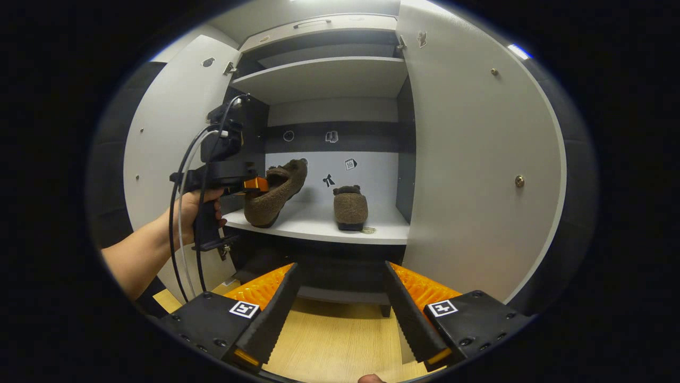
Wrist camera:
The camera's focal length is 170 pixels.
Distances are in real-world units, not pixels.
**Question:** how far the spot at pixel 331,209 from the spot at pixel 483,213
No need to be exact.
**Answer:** approx. 47 centimetres

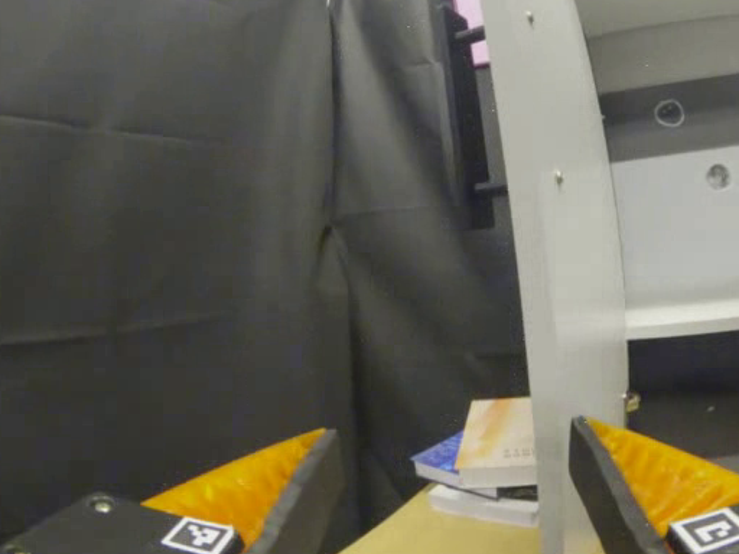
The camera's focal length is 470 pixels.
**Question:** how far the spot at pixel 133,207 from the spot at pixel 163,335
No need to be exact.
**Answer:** approx. 30 centimetres

